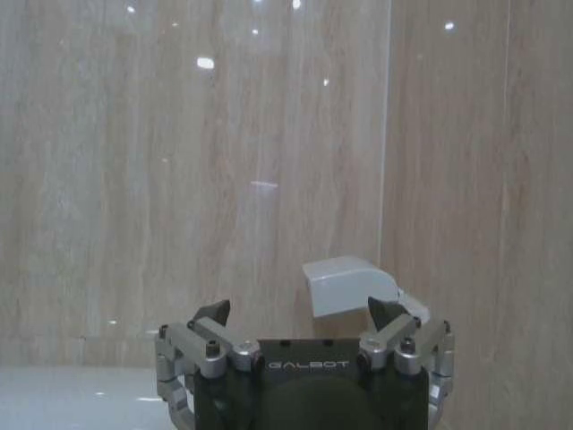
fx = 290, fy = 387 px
Q1. Could you estimate how far the surface at (504, 374) is from the camera in centimeters? Answer in a sentence.
A1. From where the picture was taken, the surface at (504, 374) is about 24.3 cm away.

Q2. What's the camera's distance to the surface at (305, 146) in centimeters? Answer in a sentence.
A2. From the lens, the surface at (305, 146) is about 42.6 cm away.

Q3. How far apart are the surface at (71, 258) and the surface at (525, 118) in real space, point to point in centimeters? Answer in a sentence.
A3. The distance of the surface at (71, 258) from the surface at (525, 118) is about 54.7 cm.

Q4. Which is closer to where the photo was taken from, the surface at (485, 194) or the surface at (525, 118)? Answer in a sentence.
A4. Measured from the camera, the closer of the surface at (485, 194) and the surface at (525, 118) is the surface at (525, 118).

Q5. Let me know the depth of the surface at (71, 258). I need it in centimeters. Answer in a sentence.
A5. Relative to the camera, the surface at (71, 258) sits at a depth of 40.9 cm.

Q6. Measured from the camera, is the surface at (568, 42) farther than the surface at (138, 253)?
A6. no

